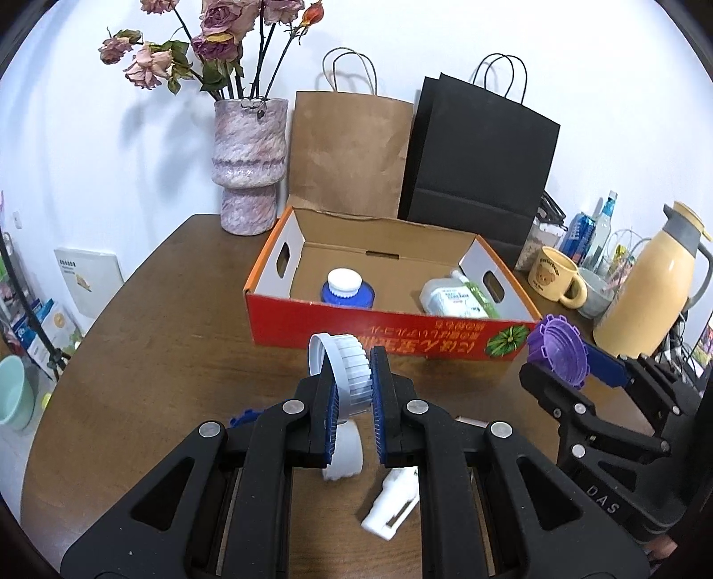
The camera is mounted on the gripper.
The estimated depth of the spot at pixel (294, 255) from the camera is 388 millimetres.
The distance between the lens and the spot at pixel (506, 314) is 329 millimetres.
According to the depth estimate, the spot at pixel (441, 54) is 354 millimetres from the camera.
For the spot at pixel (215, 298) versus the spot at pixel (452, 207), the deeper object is the spot at pixel (452, 207).
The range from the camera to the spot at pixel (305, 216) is 420 millimetres.
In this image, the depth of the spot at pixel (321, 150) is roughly 424 millimetres.
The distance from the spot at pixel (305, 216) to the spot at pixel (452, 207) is 241 millimetres.
